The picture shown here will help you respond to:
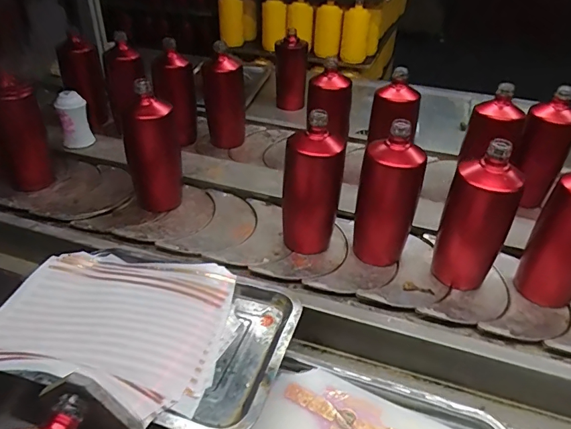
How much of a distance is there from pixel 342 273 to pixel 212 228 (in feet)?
0.725

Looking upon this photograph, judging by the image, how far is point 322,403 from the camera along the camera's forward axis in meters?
0.463

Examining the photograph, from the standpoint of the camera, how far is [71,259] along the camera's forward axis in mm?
564

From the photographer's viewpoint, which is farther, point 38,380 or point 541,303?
point 541,303

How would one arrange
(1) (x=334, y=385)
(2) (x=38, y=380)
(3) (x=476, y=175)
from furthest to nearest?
1. (3) (x=476, y=175)
2. (1) (x=334, y=385)
3. (2) (x=38, y=380)

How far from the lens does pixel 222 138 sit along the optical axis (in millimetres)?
956

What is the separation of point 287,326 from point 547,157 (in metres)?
0.551

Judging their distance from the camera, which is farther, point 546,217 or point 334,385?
point 546,217

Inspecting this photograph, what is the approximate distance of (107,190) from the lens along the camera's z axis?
2.526ft

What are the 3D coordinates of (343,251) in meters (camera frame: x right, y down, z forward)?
(0.089, 0.057, 0.668)

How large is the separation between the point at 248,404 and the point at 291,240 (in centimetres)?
28.4

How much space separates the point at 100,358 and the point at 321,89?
566 mm

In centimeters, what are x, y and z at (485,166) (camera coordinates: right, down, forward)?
(24.2, -5.8, 52.7)

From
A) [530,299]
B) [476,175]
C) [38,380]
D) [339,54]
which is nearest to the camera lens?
[38,380]

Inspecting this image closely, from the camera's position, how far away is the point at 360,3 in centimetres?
143.7

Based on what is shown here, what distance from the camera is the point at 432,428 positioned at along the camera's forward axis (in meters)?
0.452

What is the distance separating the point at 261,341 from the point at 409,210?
27.5 cm

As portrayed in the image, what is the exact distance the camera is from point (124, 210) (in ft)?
2.434

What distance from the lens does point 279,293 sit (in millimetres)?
534

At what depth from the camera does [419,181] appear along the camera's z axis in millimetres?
578

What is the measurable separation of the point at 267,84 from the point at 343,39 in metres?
0.375

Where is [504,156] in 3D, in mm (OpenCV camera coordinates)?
(258, -68, 512)

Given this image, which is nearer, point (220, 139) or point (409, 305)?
point (409, 305)
